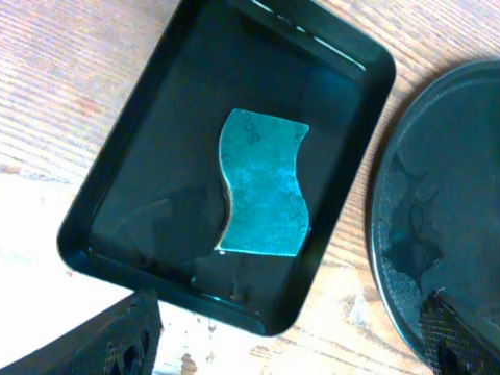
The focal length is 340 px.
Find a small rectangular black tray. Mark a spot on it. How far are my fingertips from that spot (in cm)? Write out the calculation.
Where the fingertips would meet: pixel (287, 308), depth: about 9.5 cm
Small rectangular black tray: pixel (269, 57), depth: about 31.0 cm
Forward = object depth - fingertip depth = 31.0 - 9.5 = 21.5 cm
Right of the fingertips: about -1.9 cm
Down from the fingertips: about -15.4 cm
Total distance = sqrt(forward^2 + right^2 + down^2) = sqrt(21.5^2 + (-1.9)^2 + (-15.4)^2) = 26.5 cm
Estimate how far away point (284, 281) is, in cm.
31.1
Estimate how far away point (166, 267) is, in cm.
28.2
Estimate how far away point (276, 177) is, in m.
0.287
